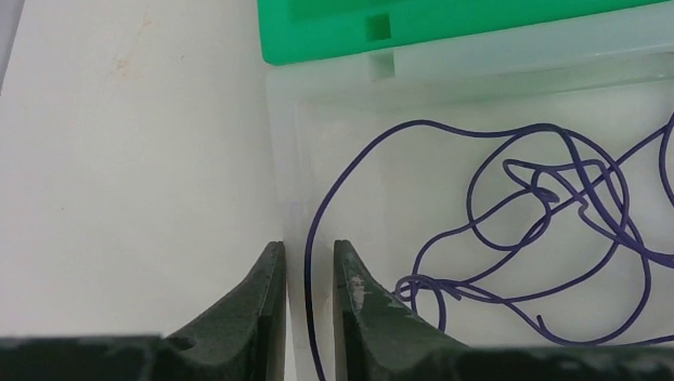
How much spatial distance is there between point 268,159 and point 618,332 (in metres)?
0.162

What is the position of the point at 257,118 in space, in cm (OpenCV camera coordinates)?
(-3.9, -3.5, 22.7)

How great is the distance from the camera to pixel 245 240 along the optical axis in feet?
0.779

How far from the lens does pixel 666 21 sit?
10.2 cm

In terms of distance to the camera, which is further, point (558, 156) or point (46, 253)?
point (46, 253)

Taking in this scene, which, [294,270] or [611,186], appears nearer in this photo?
[294,270]

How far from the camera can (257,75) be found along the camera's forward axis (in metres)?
0.225

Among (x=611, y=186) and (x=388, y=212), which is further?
(x=388, y=212)

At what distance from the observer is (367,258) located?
20.8 cm

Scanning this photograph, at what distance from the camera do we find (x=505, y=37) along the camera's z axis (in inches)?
4.38

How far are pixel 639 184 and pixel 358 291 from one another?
128 millimetres

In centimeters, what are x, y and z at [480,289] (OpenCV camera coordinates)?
(5.8, 4.0, 19.3)

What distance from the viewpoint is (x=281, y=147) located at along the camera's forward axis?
13.8 centimetres

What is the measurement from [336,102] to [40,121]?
0.779 feet

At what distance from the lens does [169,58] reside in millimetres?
243

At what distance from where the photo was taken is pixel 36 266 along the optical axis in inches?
11.86

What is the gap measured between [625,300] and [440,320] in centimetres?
6.9
